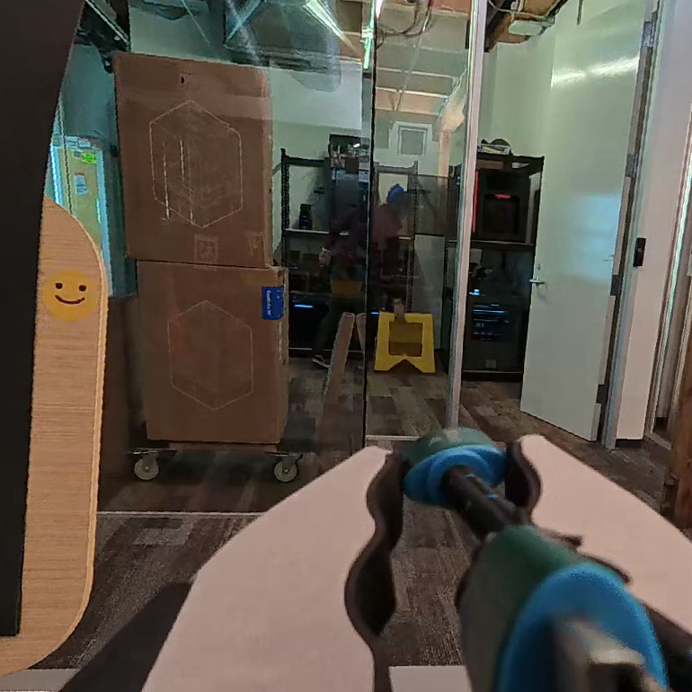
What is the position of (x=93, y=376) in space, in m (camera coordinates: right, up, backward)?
(-0.117, -0.021, -0.380)

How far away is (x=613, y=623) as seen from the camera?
0.199 ft

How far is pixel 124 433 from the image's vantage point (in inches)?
132.09

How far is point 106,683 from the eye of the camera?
79 millimetres

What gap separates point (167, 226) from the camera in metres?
3.08

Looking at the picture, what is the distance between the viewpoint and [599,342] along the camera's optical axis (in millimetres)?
4179

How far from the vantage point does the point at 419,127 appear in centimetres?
437.1

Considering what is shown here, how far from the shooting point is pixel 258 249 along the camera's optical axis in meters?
3.10

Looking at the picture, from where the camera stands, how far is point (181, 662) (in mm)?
80

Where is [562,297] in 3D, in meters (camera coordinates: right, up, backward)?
(1.423, 0.275, -4.627)

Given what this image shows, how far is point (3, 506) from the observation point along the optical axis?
362 millimetres
